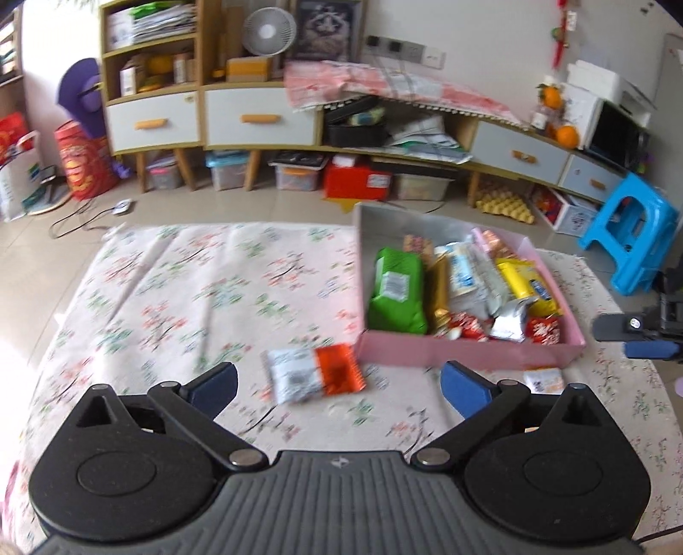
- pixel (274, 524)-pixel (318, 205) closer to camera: Pixel (274, 524).
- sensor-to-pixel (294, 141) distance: 0.952 m.
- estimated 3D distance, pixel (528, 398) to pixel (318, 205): 1.048 m.
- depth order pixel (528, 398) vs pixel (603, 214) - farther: Pixel (603, 214).
